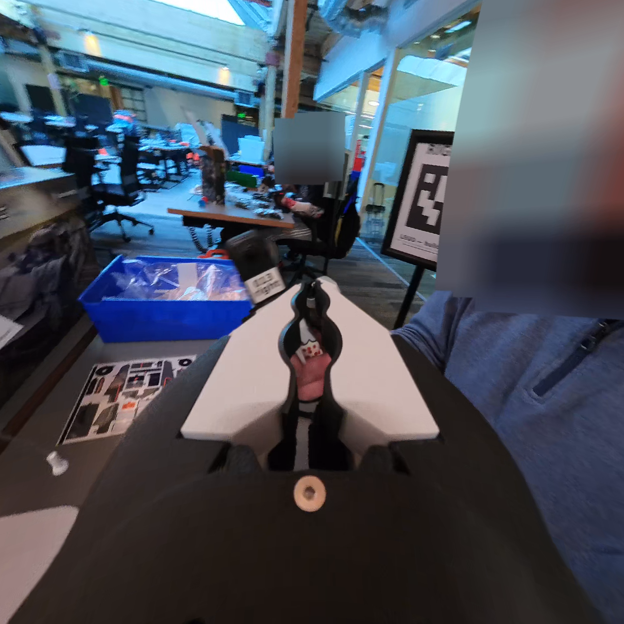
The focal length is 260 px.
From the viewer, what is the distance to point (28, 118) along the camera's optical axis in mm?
4486

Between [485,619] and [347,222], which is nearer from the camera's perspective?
[485,619]

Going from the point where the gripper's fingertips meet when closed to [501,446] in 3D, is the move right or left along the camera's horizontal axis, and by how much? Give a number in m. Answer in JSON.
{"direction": "right", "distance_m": 0.044}

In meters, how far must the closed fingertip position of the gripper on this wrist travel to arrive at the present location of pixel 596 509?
0.323

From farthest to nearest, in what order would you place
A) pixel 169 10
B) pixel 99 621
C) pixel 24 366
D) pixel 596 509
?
pixel 169 10
pixel 24 366
pixel 596 509
pixel 99 621

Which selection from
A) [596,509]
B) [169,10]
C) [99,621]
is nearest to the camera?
[99,621]

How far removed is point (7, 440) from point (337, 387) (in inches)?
19.14

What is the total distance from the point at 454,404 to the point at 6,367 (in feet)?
1.833

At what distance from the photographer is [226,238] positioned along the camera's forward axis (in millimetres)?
2533

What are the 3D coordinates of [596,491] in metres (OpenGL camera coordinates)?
(0.251, -0.158, -0.231)

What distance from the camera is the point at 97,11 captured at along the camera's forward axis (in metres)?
4.485

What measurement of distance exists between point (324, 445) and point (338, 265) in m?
2.997

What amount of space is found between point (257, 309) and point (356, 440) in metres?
0.260

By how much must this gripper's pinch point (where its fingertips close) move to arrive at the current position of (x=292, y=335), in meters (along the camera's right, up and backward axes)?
(-0.008, -0.025, 0.051)

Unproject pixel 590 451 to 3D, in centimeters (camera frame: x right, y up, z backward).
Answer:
(25.3, -12.7, -23.8)

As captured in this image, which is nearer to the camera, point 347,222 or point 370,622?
point 370,622

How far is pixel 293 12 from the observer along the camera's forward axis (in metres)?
2.954

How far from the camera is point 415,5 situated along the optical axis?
2963mm

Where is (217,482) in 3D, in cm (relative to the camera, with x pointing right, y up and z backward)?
(-1.8, -3.3, -5.1)

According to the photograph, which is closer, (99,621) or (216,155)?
(99,621)

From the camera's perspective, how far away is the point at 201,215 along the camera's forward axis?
1.563m

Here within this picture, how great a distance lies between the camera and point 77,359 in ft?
1.484

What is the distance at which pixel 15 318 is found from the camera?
0.380m

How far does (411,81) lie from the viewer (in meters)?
3.351

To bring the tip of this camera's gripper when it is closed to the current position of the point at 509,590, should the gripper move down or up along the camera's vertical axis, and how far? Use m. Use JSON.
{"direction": "down", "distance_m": 0.057}

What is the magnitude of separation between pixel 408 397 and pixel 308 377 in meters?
0.198

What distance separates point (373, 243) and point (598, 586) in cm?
449.6
